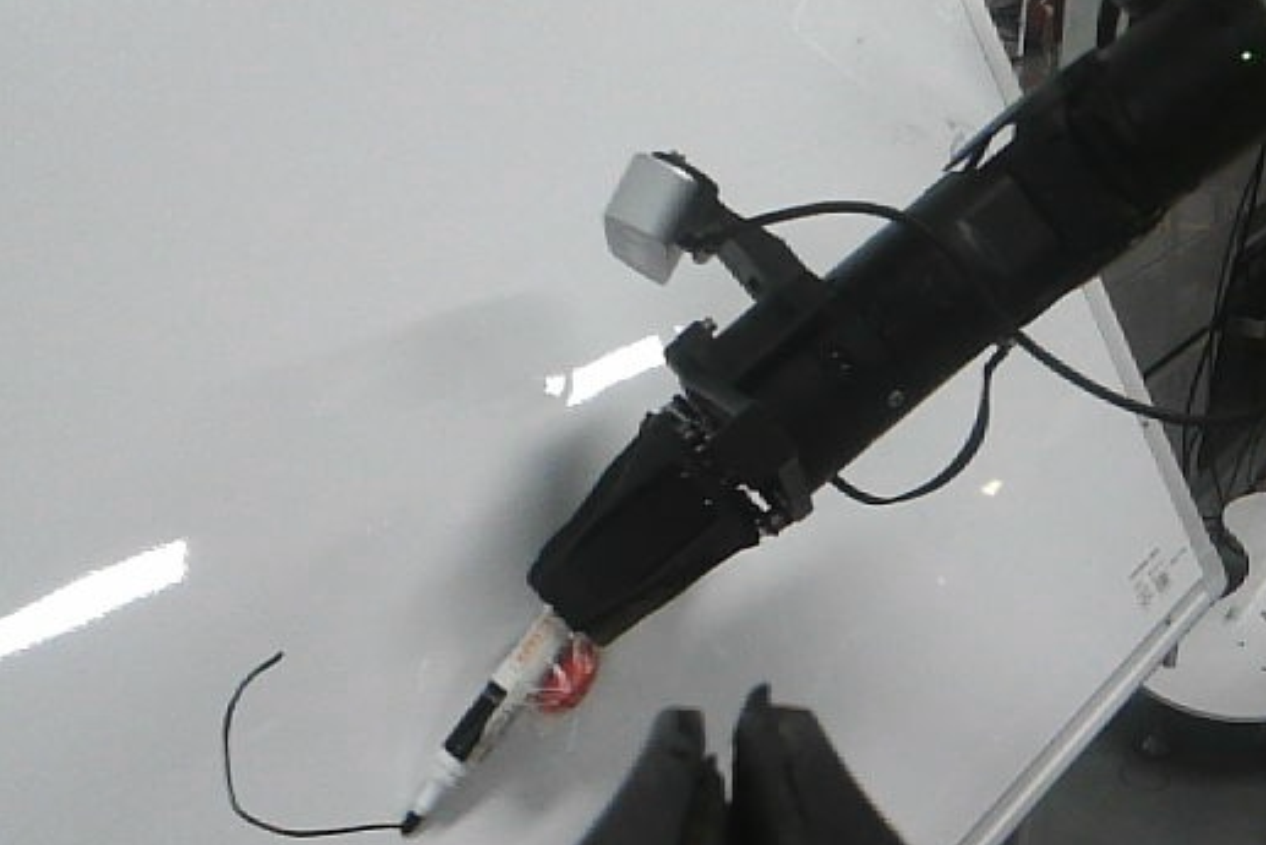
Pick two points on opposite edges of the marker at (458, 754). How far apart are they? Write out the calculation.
Real span ≈ 8.7 cm
Endpoints: (402, 830), (559, 620)
Span in pixels = √((559 − 402)² + (830 − 620)²) = 262 px
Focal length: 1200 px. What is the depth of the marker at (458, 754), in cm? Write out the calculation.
Distance from the camera = focal length × real span ÷ span in pixels = 1200 × 8.7 ÷ 262 = 39.8 cm
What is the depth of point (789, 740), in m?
0.114
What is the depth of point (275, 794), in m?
0.383
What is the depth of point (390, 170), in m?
0.450
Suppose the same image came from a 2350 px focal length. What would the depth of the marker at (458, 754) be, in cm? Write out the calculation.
Distance from the camera = focal length × real span ÷ span in pixels = 2350 × 8.7 ÷ 262 = 78.0 cm
